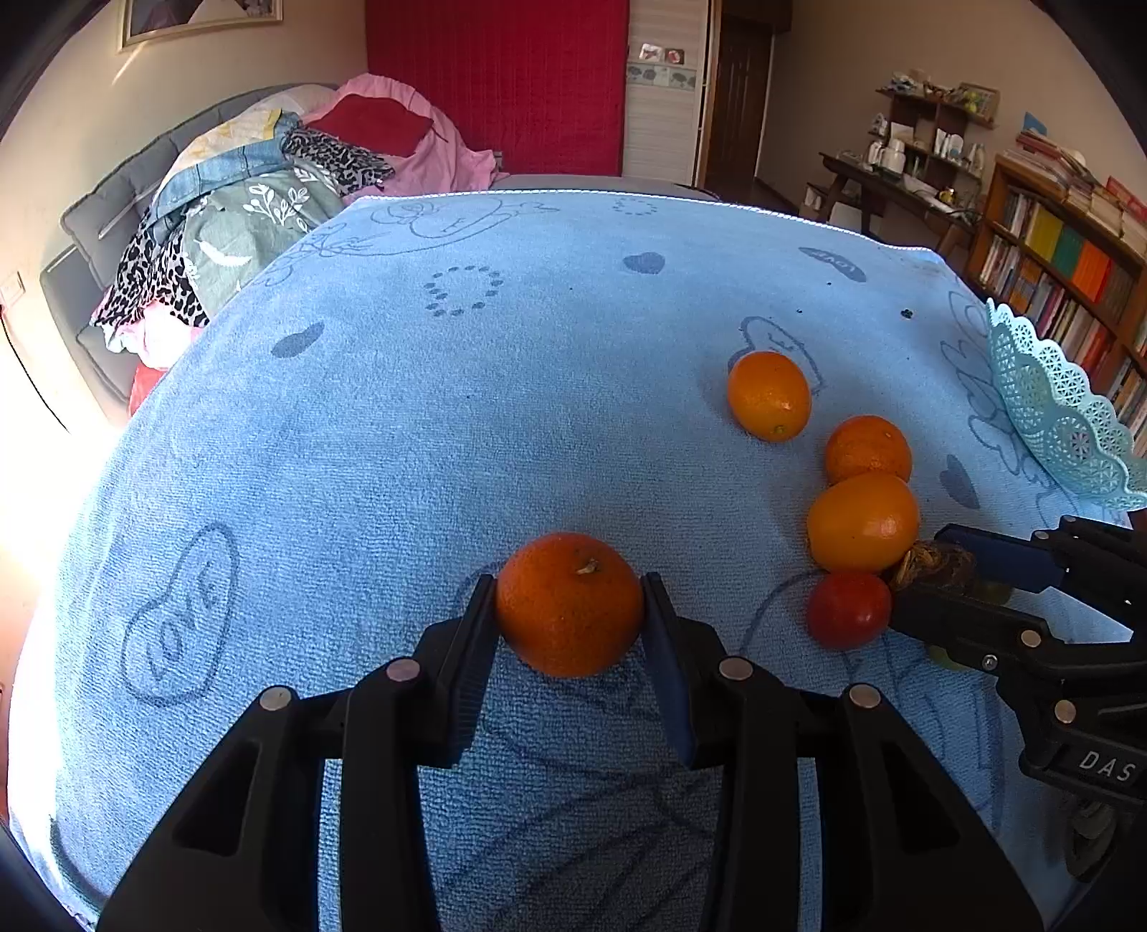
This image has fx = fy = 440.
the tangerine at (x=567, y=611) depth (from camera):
0.097 metres.
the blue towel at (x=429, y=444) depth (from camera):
0.168 metres.
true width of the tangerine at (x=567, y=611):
0.036 metres.
